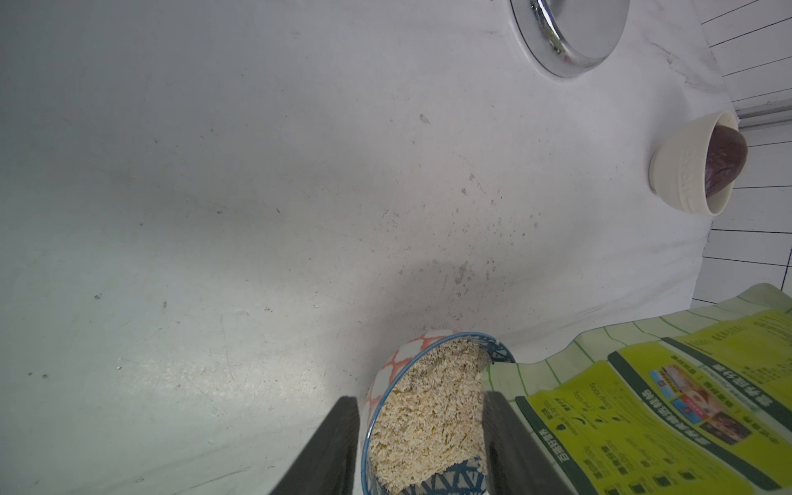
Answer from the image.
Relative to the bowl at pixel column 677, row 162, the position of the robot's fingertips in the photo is lower.
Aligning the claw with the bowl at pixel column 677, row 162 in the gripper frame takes 31 centimeters to the right and 3 centimeters up.
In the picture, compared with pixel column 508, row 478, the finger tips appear higher.
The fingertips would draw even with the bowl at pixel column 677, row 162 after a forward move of 27 centimeters.
